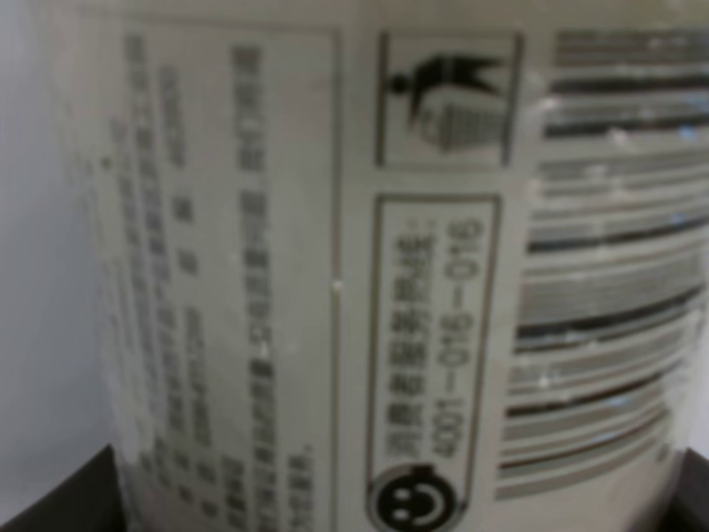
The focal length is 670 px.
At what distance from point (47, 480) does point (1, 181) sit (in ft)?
0.205

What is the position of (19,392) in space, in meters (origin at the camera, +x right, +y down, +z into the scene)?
(-0.068, 0.025, 0.137)

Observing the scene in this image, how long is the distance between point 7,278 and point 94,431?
0.036m

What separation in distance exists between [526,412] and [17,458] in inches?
4.65

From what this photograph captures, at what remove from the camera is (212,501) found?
0.069 m

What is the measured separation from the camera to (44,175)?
12.6 cm

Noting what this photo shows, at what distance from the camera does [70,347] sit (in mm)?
135

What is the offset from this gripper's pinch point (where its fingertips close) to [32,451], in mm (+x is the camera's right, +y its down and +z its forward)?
(-70, 10, 20)

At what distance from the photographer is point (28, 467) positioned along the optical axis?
0.141 meters

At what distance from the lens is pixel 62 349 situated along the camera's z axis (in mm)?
135

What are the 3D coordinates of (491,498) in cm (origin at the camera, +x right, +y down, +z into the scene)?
(1.3, 2.2, 6.5)

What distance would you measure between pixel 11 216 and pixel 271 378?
0.088 m

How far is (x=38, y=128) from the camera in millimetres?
124

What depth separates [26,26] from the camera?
0.392 ft

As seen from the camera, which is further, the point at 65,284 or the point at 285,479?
the point at 65,284

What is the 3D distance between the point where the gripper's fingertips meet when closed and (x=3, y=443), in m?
0.079

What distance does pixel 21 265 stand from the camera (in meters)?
0.130

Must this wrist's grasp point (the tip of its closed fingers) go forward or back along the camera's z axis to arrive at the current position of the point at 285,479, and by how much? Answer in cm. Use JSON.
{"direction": "back", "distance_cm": 5.4}

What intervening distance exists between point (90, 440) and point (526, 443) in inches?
4.20

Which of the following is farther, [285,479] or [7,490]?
[7,490]

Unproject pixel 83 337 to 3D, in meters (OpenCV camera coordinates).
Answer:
(-0.054, 0.014, 0.135)

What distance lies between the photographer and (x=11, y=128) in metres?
0.123

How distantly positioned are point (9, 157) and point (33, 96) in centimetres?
1.2
